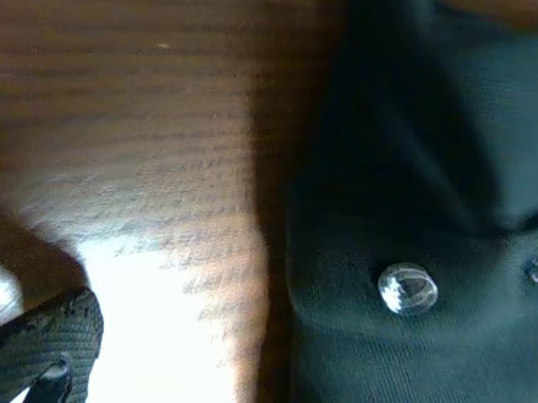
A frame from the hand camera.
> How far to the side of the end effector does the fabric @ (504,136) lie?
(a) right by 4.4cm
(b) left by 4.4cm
a
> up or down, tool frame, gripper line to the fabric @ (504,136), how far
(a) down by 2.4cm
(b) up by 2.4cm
b
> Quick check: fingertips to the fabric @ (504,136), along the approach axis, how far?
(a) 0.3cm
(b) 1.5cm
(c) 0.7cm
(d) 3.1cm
d
